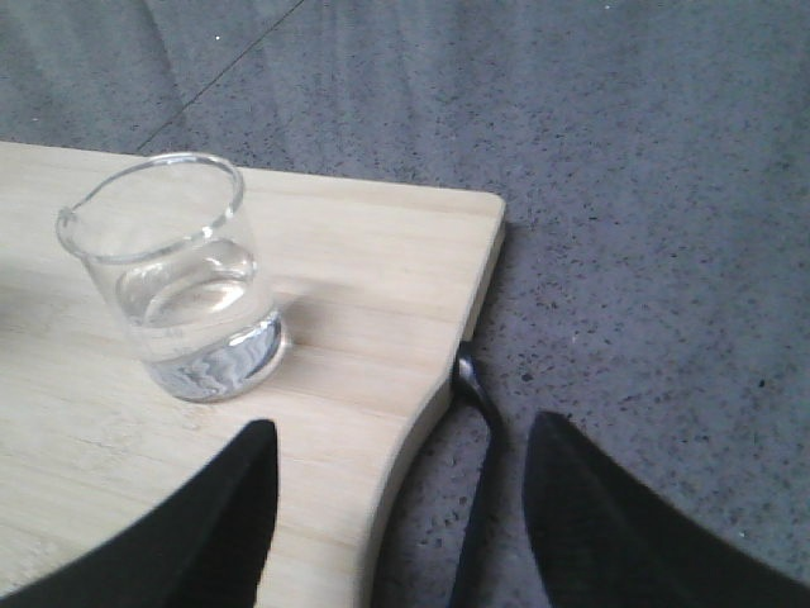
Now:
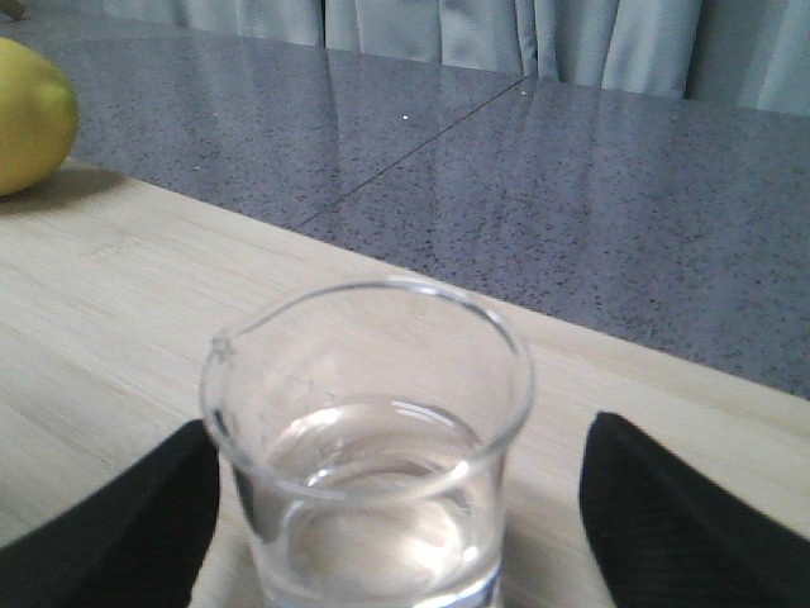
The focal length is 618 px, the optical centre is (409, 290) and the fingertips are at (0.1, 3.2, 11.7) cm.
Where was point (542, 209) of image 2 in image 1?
[337, 99]
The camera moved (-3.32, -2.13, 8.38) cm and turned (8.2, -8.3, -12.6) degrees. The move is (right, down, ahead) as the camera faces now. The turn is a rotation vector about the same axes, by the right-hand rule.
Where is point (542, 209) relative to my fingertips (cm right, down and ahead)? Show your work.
Match in image 1: (337, 99)
Lens distortion: small
With the camera's turn undone = (337, 99) rotated by (-8.2, 8.3, 12.6) degrees = (460, 191)
Parallax in x = 460 − 542 = -82 px
Pixels from centre = 460 − 409 = 51 px
Depth = (focal length × move right − pixels from centre × move ahead) ÷ parallax = (618 × (-3.32) − 51 × 8.38) ÷ (-82) = (-2051.76 − 427.38) ÷ (-82) = -2479.14 ÷ (-82) = 30.2 cm
Right of the camera = (x − centre x) × depth ÷ focal length = (542 − 409) × 30.2 ÷ 618 = 6.5 cm
Down from the camera = (y − centre y) × depth ÷ focal length = (209 − 290) × 30.2 ÷ 618 = -4.0 cm
From the fingertips = (right, down, depth) − fingertips = (6.5, -4.0, 30.2) − (0.1, 3.2, 11.7) = (6.4, -7.2, 18.5) cm
Between the fingers? no
